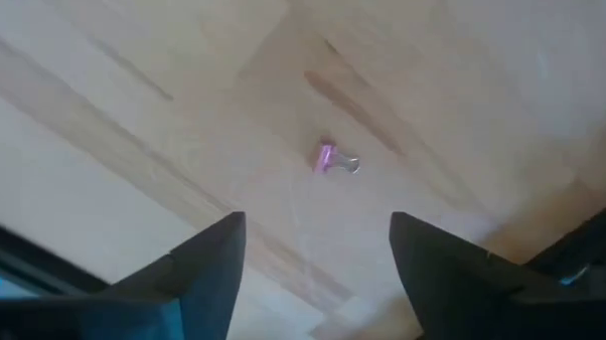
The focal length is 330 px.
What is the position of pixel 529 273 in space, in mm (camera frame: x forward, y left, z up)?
(65, -45, -20)

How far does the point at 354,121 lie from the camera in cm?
15.5

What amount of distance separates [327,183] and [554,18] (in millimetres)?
124

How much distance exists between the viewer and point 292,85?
146 millimetres

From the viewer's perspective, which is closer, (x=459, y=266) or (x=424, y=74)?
(x=459, y=266)

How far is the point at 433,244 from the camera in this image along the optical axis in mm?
80

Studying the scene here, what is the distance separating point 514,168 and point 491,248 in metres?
0.051

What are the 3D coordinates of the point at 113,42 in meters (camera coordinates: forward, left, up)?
(0.134, 0.079, 0.053)

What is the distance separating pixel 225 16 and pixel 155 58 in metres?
0.035

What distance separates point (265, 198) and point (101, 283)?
0.107m

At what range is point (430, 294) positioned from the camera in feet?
0.268

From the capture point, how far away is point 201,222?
0.558 feet

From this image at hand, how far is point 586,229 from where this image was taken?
7.39 inches

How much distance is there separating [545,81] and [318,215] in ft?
0.414

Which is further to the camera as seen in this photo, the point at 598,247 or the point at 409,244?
the point at 598,247

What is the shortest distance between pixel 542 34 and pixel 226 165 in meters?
0.155

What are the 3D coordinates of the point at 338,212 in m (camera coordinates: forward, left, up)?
(0.174, -0.019, -0.023)

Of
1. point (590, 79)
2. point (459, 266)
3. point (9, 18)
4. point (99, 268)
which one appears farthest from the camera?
point (99, 268)

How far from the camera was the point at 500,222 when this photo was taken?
0.185m

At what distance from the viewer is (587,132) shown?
0.547 feet

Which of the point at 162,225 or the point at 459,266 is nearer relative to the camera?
the point at 459,266

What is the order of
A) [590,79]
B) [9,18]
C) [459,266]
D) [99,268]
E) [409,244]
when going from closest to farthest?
[459,266] → [409,244] → [9,18] → [590,79] → [99,268]

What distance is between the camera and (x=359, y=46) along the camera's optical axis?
0.142 meters
